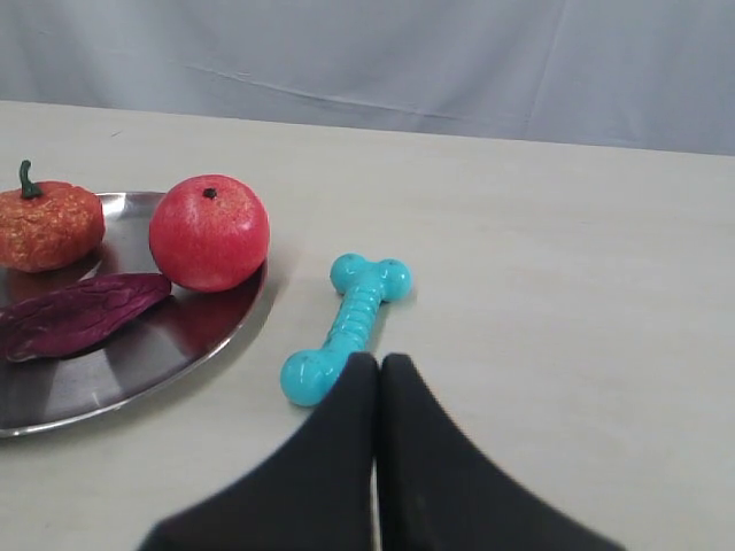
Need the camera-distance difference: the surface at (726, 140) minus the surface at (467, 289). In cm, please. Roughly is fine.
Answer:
Approx. 54 centimeters
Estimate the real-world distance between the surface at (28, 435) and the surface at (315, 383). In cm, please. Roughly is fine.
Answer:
Approx. 17 centimeters
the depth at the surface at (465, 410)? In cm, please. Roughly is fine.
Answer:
Approx. 35 centimeters
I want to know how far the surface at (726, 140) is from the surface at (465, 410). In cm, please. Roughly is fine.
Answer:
Approx. 90 centimeters
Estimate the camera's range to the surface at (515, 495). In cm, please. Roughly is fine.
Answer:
Approx. 7 centimeters
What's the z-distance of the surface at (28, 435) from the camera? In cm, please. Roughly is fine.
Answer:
Approx. 32 centimeters
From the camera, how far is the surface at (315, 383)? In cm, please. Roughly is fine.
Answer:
Approx. 32 centimeters
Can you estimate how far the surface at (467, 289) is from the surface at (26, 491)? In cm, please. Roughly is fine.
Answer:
Approx. 31 centimeters
